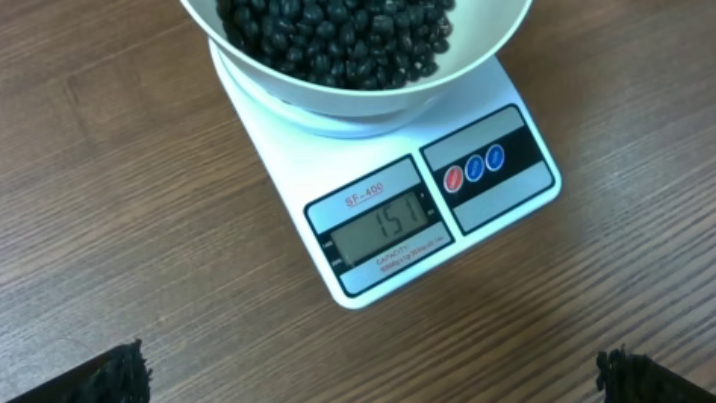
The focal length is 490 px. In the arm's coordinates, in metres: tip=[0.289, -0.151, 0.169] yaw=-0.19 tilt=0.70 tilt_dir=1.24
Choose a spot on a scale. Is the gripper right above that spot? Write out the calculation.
Scale: pixel (404, 184)
Going straight down, the gripper lands at: (344, 339)
Gap right in the picture: about 0.030 m
Gap up in the picture: about 0.084 m
Picture right, in the arm's axes = (cos(yaw), sin(yaw)) = (cos(-0.19), sin(-0.19)) = (0.982, -0.189)
Picture up, in the arm's axes = (-sin(yaw), cos(yaw)) = (0.189, 0.982)
Move = gap right * picture right + gap up * picture up = 0.030 * (0.982, -0.189) + 0.084 * (0.189, 0.982) = (0.045, 0.077) m
New position = tip + move = (0.289, -0.151) + (0.045, 0.077) = (0.334, -0.074) m
Distance to move = sqrt(0.045^2 + 0.077^2) = 0.089 m
Lined up (within 0.02 m)? 0.089 >= 0.02, so no
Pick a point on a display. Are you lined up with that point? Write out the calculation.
Display: pixel (397, 217)
Going straight down, the gripper lands at: (344, 339)
Gap right in the picture: about 0.026 m
Gap up in the picture: about 0.065 m
Picture right, in the arm's axes = (cos(yaw), sin(yaw)) = (cos(-0.19), sin(-0.19)) = (0.982, -0.189)
Picture up, in the arm's axes = (-sin(yaw), cos(yaw)) = (0.189, 0.982)
Move = gap right * picture right + gap up * picture up = 0.026 * (0.982, -0.189) + 0.065 * (0.189, 0.982) = (0.038, 0.059) m
New position = tip + move = (0.289, -0.151) + (0.038, 0.059) = (0.327, -0.092) m
Distance to move = sqrt(0.038^2 + 0.059^2) = 0.070 m
Lined up (within 0.02 m)? 0.070 >= 0.02, so no
